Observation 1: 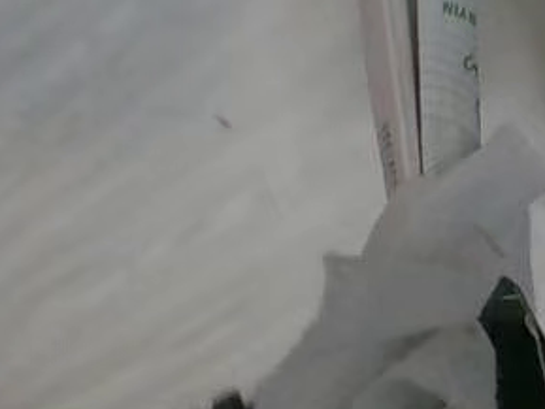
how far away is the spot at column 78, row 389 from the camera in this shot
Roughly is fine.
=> 86 centimeters
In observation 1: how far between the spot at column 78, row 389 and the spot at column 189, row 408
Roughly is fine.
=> 12 centimeters
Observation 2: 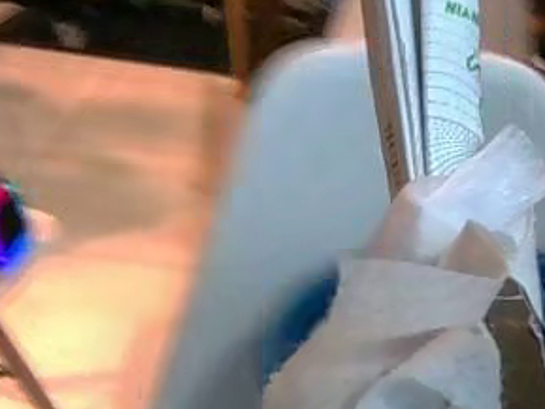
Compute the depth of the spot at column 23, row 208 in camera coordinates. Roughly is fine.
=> 103 centimeters
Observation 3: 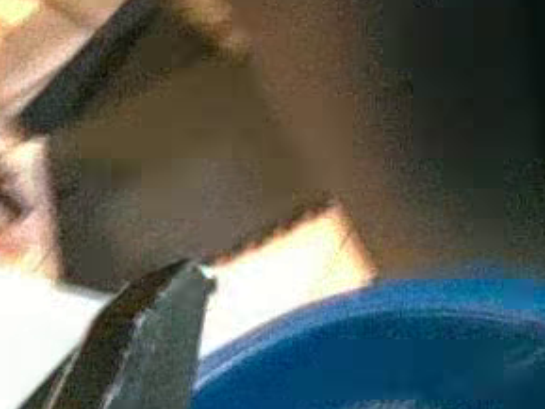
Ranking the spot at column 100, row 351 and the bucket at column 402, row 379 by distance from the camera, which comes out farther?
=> The bucket at column 402, row 379
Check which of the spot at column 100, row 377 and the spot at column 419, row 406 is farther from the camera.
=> The spot at column 419, row 406
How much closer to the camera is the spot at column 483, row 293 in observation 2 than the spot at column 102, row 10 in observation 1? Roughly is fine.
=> 62 centimeters
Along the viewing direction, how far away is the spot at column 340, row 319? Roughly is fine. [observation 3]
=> 33 centimeters
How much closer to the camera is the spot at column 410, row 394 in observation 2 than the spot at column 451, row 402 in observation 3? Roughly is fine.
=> 27 centimeters
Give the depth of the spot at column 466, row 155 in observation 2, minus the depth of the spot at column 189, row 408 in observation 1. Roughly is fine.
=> -72 centimeters
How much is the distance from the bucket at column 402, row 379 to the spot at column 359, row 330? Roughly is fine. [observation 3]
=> 3 centimeters
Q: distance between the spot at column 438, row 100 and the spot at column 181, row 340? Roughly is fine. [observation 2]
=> 50 centimeters
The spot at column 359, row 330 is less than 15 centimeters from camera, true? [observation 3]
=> No
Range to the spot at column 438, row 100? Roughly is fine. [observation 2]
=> 12 centimeters
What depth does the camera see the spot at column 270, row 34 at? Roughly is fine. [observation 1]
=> 66 centimeters
